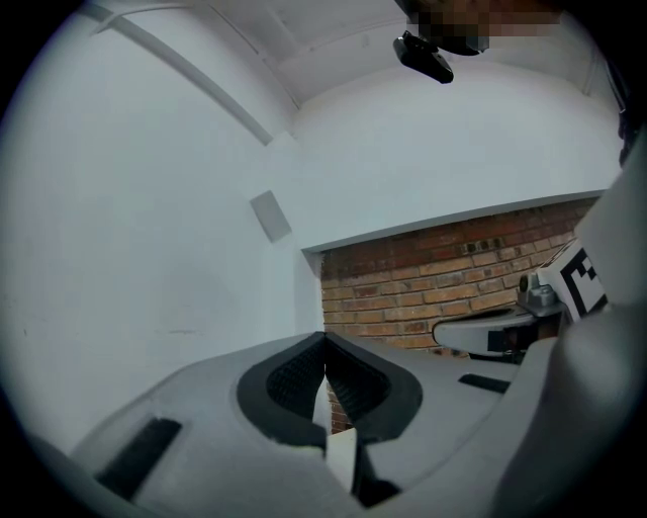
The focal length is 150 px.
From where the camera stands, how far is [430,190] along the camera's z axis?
0.503 metres

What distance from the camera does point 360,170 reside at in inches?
26.30

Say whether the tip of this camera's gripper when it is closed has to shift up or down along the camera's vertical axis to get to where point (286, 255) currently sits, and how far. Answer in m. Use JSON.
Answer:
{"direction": "up", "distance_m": 0.062}

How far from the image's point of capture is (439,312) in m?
0.511

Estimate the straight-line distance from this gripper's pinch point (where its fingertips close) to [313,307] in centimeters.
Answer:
63.7

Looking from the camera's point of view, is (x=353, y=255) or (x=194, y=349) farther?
(x=353, y=255)

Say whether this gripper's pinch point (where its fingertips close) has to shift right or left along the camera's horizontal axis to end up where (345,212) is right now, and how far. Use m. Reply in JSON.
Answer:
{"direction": "right", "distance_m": 0.086}

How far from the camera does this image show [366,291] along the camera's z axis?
680 millimetres

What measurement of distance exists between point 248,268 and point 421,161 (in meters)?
0.886

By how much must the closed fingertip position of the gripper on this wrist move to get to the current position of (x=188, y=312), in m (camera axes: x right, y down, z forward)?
(-0.418, 0.113, 0.247)

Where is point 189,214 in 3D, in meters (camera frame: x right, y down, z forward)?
(-0.457, -0.144, 0.410)

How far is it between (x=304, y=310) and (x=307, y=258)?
0.252m

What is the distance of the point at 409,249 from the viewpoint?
631 mm

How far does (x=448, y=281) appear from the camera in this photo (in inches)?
20.56

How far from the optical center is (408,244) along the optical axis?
638mm

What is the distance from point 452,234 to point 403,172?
0.345 metres

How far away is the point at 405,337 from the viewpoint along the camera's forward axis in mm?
548

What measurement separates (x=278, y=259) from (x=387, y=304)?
0.536 m

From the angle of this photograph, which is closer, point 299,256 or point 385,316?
point 385,316

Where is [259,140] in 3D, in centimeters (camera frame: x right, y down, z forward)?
(-40.9, -74.4, 78.4)

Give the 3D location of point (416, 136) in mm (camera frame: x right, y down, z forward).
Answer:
(465, -613, 579)

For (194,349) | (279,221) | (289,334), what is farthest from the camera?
(279,221)

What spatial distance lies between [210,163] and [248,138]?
37.2 centimetres

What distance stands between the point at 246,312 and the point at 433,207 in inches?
32.47

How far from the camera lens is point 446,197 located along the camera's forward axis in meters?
0.468

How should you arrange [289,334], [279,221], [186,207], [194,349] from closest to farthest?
[194,349]
[186,207]
[289,334]
[279,221]
